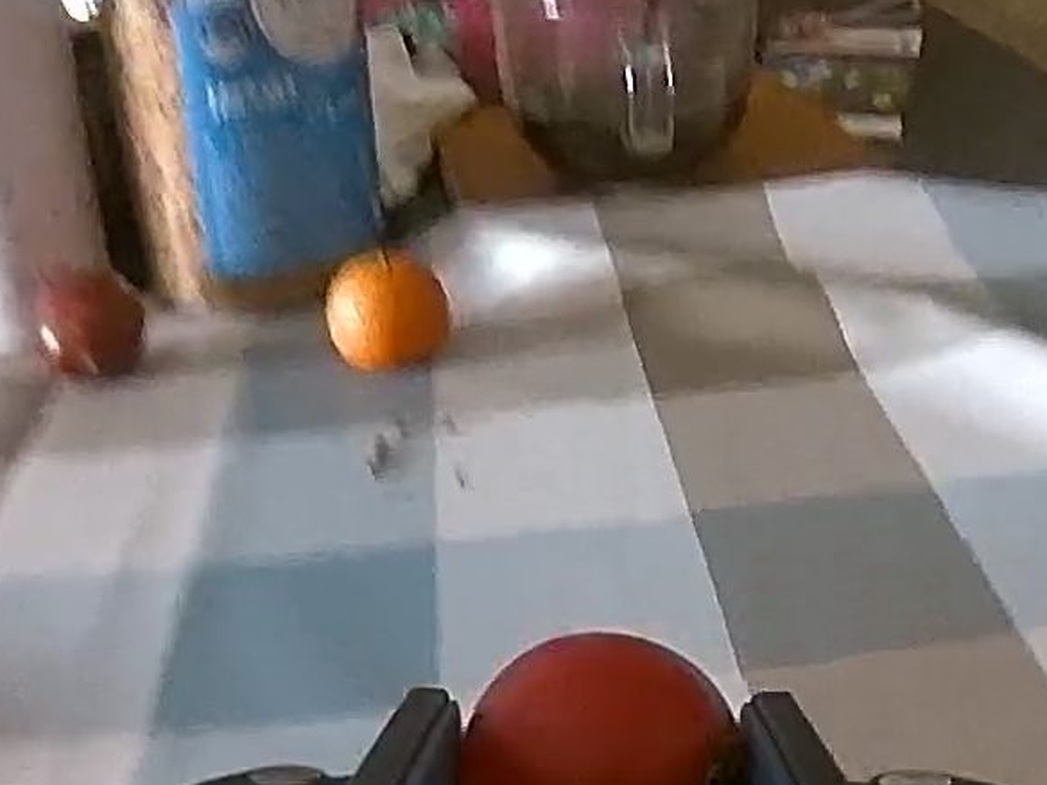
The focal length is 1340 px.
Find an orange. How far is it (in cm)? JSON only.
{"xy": [391, 314], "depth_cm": 40.6}
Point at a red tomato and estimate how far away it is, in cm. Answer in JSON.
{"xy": [599, 742], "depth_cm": 13.0}
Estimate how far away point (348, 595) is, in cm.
31.1
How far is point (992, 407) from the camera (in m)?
0.370
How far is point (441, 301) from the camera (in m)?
0.415
